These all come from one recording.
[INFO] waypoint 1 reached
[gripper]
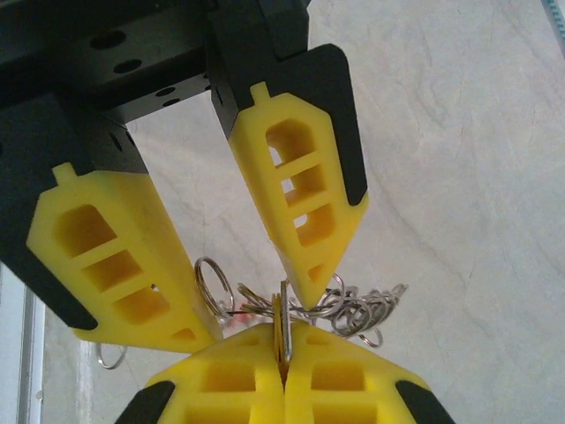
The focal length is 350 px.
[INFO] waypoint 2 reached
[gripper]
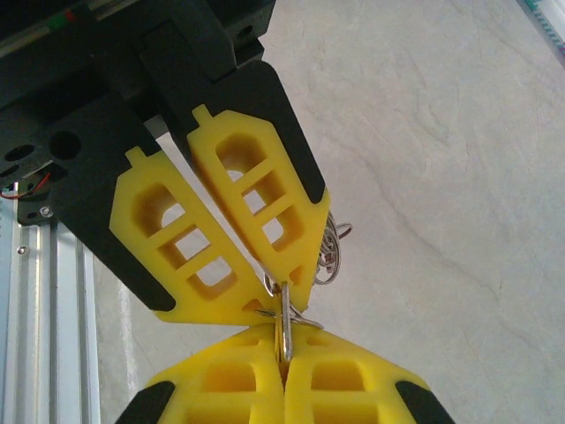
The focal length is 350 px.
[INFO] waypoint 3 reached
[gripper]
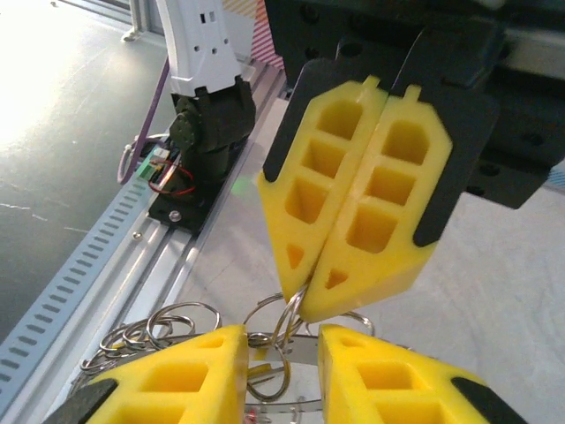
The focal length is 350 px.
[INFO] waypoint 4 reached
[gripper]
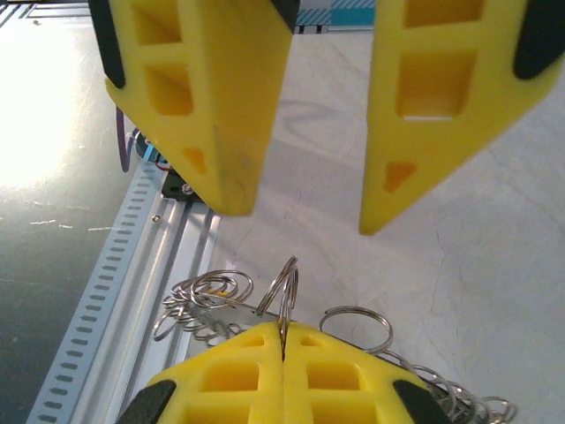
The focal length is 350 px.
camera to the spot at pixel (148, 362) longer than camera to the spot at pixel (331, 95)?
no
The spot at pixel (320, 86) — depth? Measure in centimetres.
roughly 48.3 centimeters
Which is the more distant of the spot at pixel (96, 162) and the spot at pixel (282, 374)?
the spot at pixel (96, 162)
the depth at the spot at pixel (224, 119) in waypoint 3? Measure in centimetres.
roughly 37.0 centimeters
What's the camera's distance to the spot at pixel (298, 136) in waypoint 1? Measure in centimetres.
roughly 8.3 centimeters
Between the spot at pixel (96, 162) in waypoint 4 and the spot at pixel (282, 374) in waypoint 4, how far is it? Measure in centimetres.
roughly 47.0 centimeters
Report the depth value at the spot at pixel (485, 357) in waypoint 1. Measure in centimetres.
roughly 37.5 centimeters
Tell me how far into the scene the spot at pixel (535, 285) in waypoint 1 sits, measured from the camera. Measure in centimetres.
roughly 40.8 centimeters
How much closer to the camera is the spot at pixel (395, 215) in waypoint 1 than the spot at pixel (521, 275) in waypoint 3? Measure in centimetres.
8.6 centimeters
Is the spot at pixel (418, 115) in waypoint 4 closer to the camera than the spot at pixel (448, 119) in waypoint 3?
yes
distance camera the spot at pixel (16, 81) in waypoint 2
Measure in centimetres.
roughly 6.7 centimeters
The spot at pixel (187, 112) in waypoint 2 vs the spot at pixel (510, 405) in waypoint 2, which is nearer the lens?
the spot at pixel (187, 112) in waypoint 2
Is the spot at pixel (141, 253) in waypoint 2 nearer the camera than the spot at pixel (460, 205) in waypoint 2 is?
yes
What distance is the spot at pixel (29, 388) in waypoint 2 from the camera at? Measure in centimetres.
roughly 33.8 centimeters
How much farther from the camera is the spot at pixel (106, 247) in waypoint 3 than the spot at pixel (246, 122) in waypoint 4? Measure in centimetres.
31.6 centimeters
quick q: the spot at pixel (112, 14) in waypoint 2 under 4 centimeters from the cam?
no
